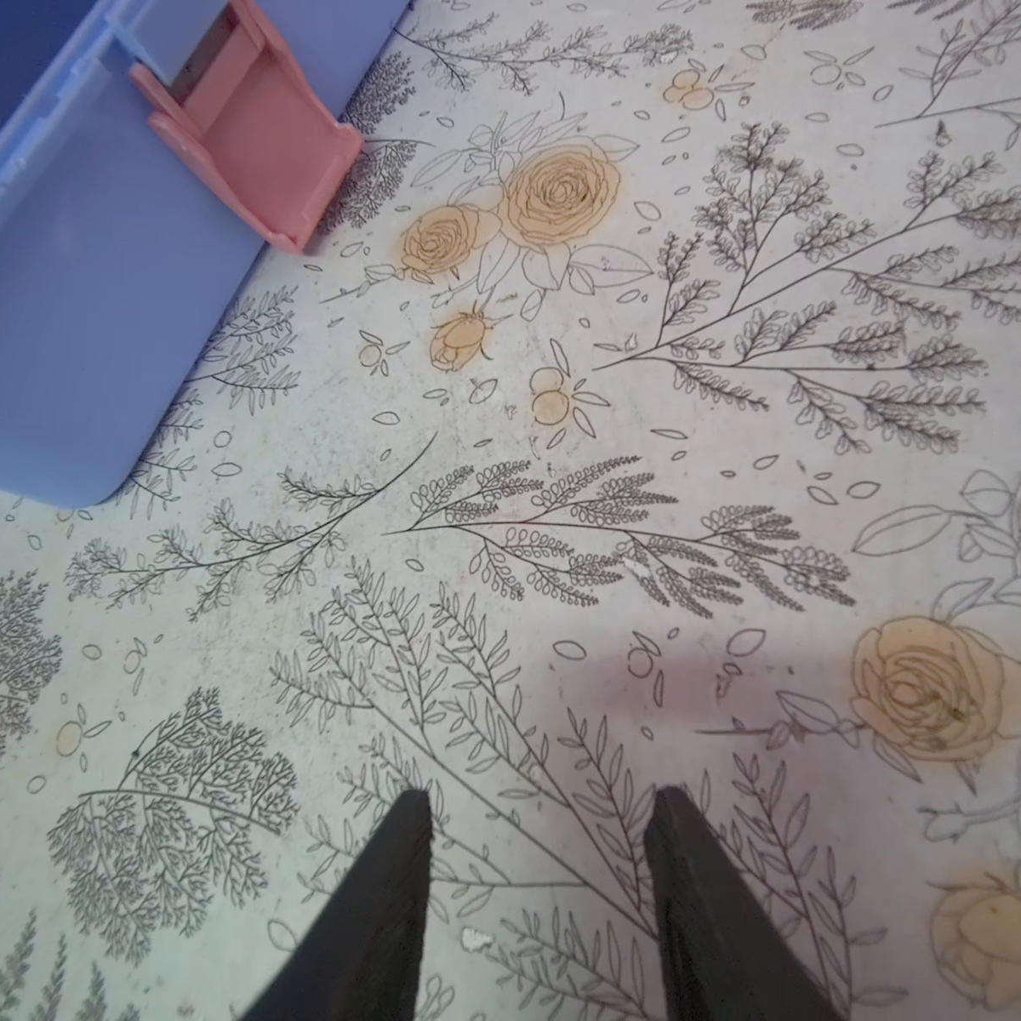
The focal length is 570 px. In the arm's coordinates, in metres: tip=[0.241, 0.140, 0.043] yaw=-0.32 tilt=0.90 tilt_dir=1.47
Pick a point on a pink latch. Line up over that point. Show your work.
Pink latch: at (240, 118)
Going straight down, the gripper lands at: (574, 809)
Offset right in the image ≈ -0.089 m
Offset up in the image ≈ 0.178 m
Image right, in the arm's axes = (cos(yaw), sin(yaw)) = (cos(-0.32), sin(-0.32)) = (0.949, -0.315)
Image up, in the arm's axes = (-sin(yaw), cos(yaw)) = (0.315, 0.949)
Move = offset right × image right + offset up × image up = -0.089 × (0.949, -0.315) + 0.178 × (0.315, 0.949) = (-0.028, 0.197) m
Goal = tip + move = (0.241, 0.140) + (-0.028, 0.197) = (0.213, 0.337) m
Length of the move = √((-0.028)² + 0.197²) = 0.199 m
Lined up before moving (within 0.02 m)? 0.199 ≥ 0.02, so no
